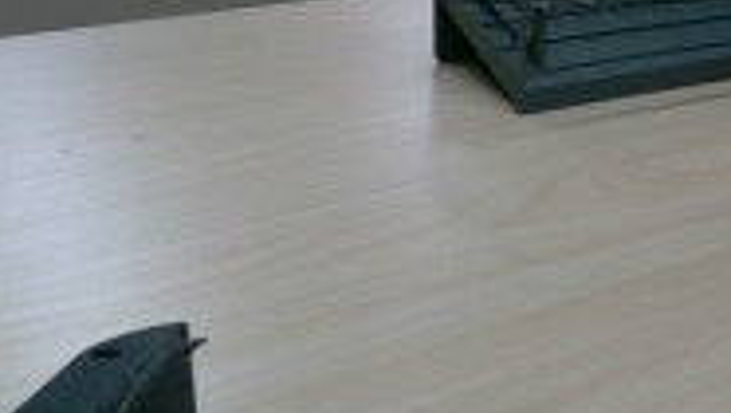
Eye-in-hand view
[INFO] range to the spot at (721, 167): 36.7 centimeters
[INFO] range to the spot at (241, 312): 27.5 centimeters
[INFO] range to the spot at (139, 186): 36.1 centimeters
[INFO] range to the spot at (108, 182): 36.4 centimeters
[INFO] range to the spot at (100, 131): 41.4 centimeters
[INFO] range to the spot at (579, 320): 26.4 centimeters
